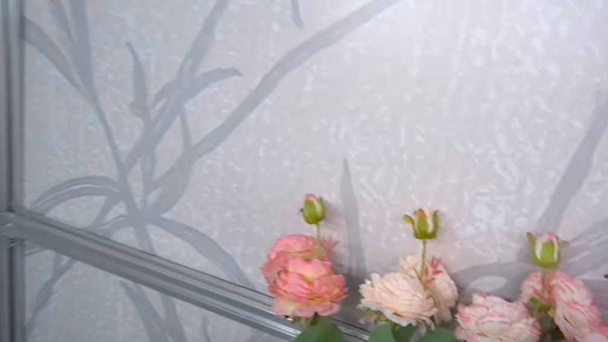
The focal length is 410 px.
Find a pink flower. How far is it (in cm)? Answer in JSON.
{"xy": [496, 324], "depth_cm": 36.5}
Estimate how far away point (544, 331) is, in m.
0.395
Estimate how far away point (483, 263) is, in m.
0.473
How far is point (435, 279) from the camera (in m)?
0.432
